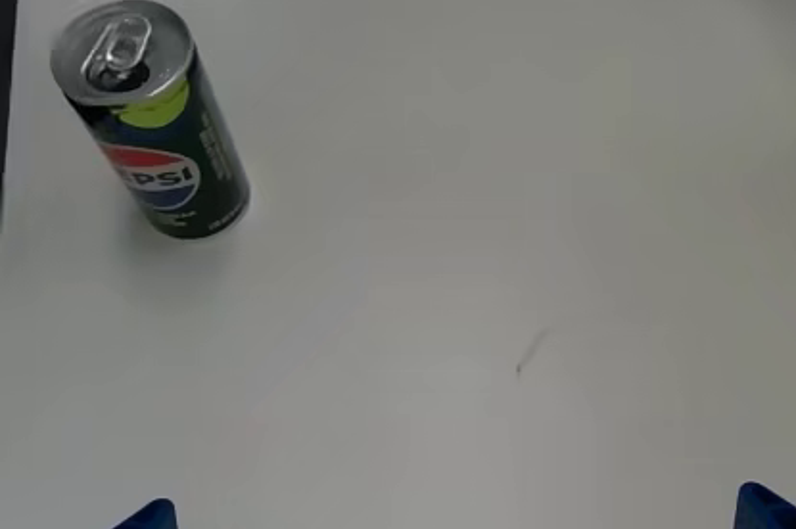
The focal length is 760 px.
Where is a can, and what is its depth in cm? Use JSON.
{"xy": [142, 89], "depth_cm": 27.2}
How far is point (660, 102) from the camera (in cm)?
40.7
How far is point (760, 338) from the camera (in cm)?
35.2
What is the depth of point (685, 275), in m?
0.36
